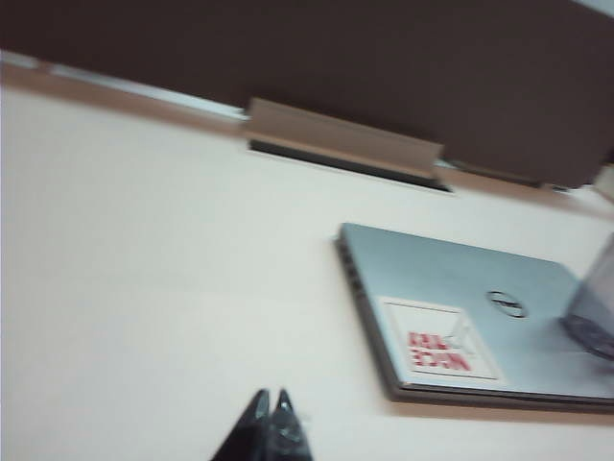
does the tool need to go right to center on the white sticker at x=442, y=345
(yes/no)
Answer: Yes
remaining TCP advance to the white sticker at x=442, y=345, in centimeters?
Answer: 21
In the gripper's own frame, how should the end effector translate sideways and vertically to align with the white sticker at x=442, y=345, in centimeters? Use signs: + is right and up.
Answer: [11, -18]
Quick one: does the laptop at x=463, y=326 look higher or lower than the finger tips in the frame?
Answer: Higher
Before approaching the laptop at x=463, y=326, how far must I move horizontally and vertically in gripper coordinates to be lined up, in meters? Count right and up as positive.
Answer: [0.14, -0.19]
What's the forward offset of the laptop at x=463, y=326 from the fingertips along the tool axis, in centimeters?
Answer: 24
